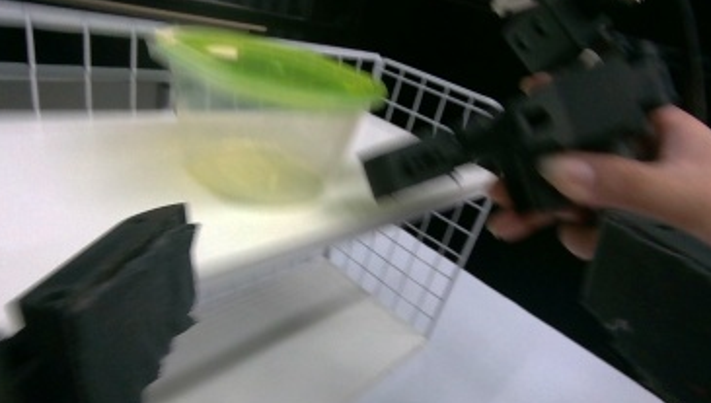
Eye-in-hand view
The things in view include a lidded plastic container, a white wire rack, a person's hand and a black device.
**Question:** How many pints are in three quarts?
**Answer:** Six pints

**Question:** Looking at this photo, what's the depth of pixel 248,207?
**Answer:** 7.9 inches.

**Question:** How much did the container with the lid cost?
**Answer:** Can't tell from the photo.

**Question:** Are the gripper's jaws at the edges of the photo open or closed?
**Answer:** The gripper is open, with a wide gap between its two dark jaws.

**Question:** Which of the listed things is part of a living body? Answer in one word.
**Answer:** Hand

